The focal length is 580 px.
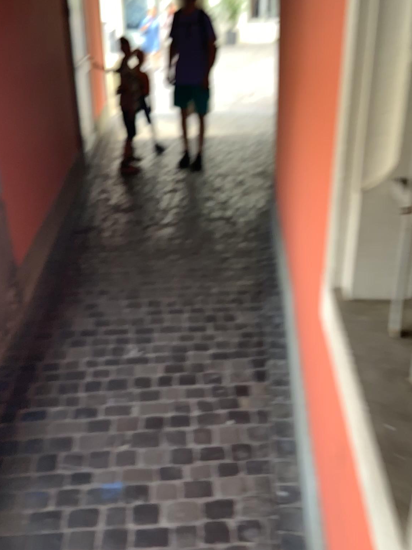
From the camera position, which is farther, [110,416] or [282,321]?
[282,321]

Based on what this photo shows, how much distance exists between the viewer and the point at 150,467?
207cm

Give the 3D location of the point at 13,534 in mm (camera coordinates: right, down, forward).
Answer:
(-595, 804, 1830)

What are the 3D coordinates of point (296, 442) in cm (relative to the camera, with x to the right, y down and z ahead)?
(33, 62, 215)

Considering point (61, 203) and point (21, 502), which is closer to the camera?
point (21, 502)

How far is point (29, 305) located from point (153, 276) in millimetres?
752

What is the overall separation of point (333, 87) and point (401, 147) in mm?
328

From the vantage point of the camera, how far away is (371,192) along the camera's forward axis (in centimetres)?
124

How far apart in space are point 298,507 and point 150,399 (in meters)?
0.81

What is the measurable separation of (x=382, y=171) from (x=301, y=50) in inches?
63.9

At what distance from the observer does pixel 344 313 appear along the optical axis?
127 cm

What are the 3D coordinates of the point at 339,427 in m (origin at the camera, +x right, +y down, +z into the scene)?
(0.31, 0.35, 1.34)

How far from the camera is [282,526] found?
5.96 feet

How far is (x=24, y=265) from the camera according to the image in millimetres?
3289

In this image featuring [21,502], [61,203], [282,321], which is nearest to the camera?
[21,502]

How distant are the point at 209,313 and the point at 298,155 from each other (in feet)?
3.17

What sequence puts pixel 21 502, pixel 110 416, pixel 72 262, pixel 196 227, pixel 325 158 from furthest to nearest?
pixel 196 227, pixel 72 262, pixel 110 416, pixel 21 502, pixel 325 158

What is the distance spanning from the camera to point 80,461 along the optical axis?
6.91 feet

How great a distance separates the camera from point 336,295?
4.36 ft

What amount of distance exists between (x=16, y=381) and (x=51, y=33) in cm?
316

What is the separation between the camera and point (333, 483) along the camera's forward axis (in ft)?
4.54

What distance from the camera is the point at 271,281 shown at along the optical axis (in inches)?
136
